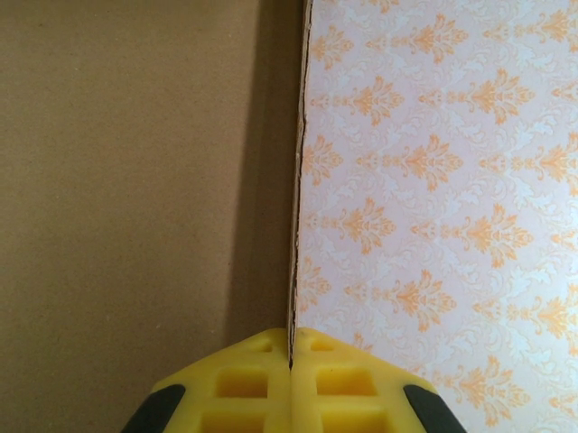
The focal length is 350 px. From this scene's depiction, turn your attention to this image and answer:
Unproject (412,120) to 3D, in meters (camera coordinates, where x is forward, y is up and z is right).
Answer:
(0.384, 0.102, 0.130)

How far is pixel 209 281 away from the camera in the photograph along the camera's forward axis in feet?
0.496

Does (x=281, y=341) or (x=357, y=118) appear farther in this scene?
(x=357, y=118)

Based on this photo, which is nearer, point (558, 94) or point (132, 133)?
point (132, 133)

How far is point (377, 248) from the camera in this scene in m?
0.372

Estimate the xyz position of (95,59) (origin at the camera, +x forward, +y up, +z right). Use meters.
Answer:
(0.174, 0.077, -0.098)

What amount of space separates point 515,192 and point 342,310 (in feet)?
0.680

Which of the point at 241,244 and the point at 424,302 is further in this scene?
the point at 424,302

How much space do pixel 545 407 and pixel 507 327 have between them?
70mm

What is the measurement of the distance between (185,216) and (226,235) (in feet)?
0.068

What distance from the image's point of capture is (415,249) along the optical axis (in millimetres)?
360

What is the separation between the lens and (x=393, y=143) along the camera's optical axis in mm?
386

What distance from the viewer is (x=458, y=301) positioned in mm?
340

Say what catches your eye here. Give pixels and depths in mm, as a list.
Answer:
- box (144,180): 164 mm

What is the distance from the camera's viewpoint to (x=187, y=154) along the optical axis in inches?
6.57

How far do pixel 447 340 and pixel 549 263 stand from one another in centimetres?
11.7

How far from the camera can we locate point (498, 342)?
0.324 m

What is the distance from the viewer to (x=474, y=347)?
329mm
